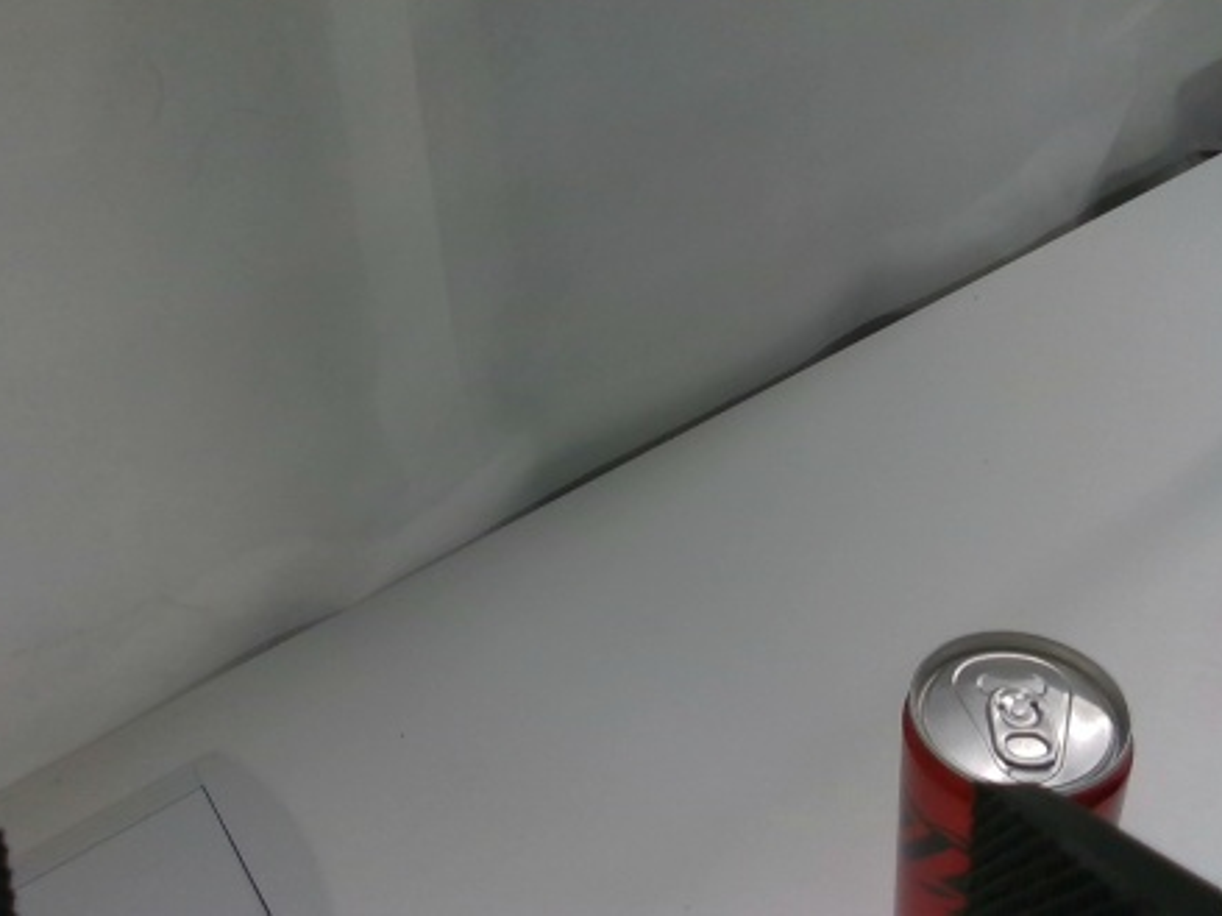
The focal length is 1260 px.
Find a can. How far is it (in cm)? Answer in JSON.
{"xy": [1017, 716], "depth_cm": 28.9}
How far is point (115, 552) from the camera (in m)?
0.473
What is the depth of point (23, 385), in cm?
41.8
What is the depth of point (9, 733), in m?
0.484
